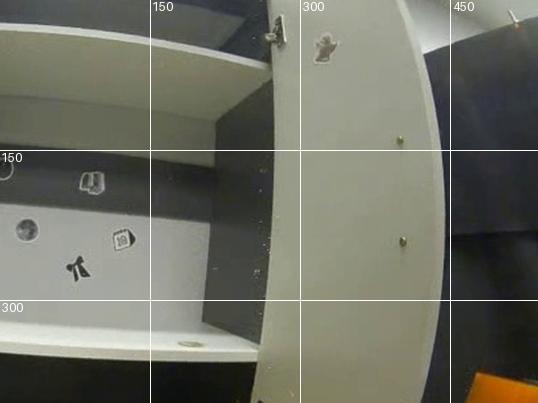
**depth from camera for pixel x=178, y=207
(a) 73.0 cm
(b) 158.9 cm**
(a)

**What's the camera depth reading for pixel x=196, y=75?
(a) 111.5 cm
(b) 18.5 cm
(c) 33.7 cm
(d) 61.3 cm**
(d)

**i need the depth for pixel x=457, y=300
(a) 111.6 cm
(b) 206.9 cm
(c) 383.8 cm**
(a)

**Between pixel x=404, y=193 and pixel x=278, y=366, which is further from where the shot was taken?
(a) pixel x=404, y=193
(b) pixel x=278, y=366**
(b)

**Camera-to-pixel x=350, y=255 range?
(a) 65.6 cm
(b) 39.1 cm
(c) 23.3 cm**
(b)

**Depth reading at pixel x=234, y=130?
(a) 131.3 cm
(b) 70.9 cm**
(b)

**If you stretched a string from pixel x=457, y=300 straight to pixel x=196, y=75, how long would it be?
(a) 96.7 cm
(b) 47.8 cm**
(a)

